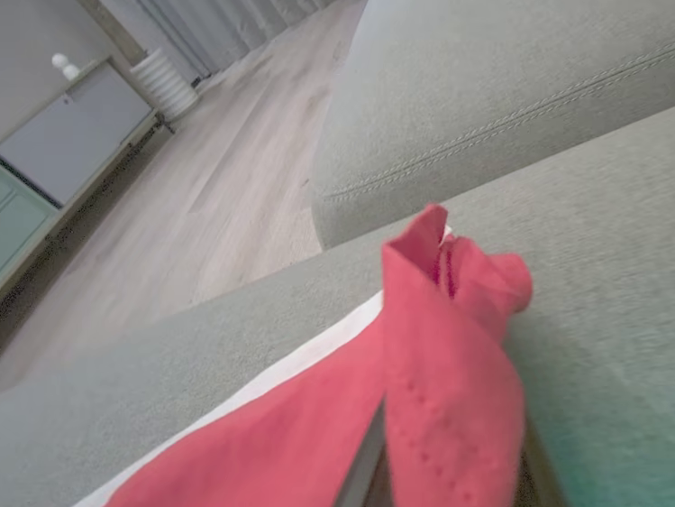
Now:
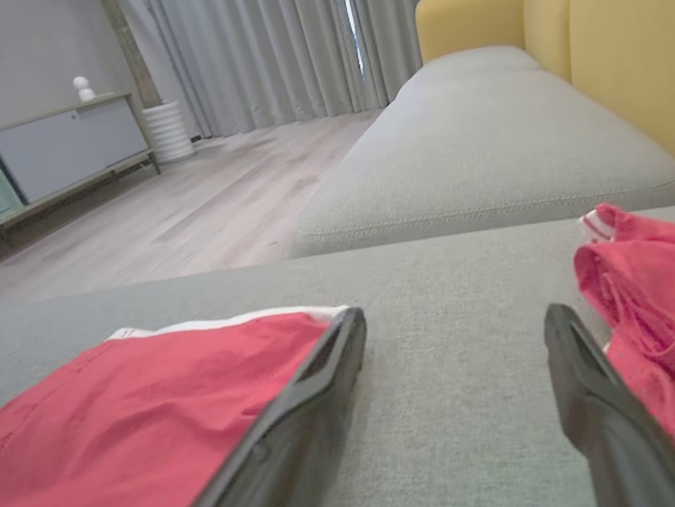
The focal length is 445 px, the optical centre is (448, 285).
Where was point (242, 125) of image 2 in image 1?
[235, 52]
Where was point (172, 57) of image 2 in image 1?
out of view
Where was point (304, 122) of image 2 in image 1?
[295, 25]
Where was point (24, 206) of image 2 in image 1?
[60, 209]
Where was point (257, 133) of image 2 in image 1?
[252, 55]
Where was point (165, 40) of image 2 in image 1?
out of view
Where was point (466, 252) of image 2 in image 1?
[627, 207]
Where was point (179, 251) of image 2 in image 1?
[216, 216]
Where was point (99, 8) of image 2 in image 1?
out of view
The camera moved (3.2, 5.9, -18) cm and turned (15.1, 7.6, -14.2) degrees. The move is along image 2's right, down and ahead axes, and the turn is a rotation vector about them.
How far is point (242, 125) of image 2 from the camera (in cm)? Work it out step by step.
Same point in image 1: (235, 52)
Lens distortion: small
Corrected for the turn = (235, 52) rotated by (-15.1, -7.6, 14.2) degrees = (235, 128)
Parallax in x = 235 - 242 = -7 px, too small to triangulate
Depth by eye: about 357.5 cm
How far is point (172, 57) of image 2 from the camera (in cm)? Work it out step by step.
Same point in image 1: out of view, so can't triangulate
Depth by eye: about 331.5 cm
